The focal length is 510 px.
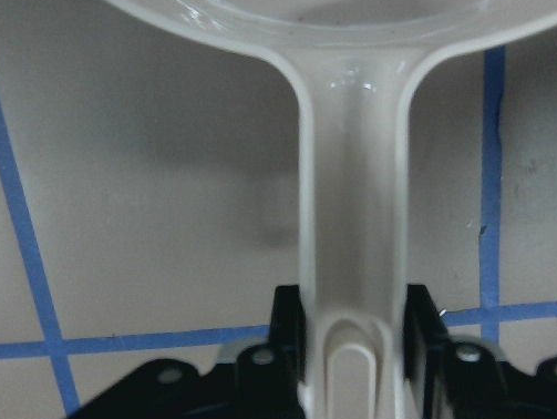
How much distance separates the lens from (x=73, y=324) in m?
0.284

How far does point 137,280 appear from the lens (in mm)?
276

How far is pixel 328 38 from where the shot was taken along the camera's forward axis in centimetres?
16.6

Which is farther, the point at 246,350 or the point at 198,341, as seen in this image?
the point at 198,341

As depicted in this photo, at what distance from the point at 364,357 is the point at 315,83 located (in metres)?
0.082

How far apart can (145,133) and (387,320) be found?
0.162m

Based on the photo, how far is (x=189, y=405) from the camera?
0.098 metres

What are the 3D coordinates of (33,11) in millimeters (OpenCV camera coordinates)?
(-115, -93, 247)

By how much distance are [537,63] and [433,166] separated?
7.0 cm

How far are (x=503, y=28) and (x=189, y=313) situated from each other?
0.206 m

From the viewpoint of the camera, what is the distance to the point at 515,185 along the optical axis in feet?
0.834

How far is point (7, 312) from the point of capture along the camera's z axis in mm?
284

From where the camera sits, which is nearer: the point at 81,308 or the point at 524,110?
the point at 524,110

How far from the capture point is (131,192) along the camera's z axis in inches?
10.43

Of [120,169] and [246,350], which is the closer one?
[246,350]

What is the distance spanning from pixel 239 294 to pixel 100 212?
8.3cm

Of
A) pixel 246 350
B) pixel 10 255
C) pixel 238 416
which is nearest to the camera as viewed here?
pixel 238 416

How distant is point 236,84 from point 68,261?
0.128 meters

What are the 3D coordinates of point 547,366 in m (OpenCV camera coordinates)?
(0.054, 0.031, 0.099)

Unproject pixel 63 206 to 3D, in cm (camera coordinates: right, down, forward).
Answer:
(-10.9, -0.1, 26.8)

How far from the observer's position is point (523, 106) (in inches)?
9.64

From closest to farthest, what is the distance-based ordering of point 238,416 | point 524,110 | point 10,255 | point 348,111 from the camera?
1. point 238,416
2. point 348,111
3. point 524,110
4. point 10,255

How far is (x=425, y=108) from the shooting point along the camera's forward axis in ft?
0.812
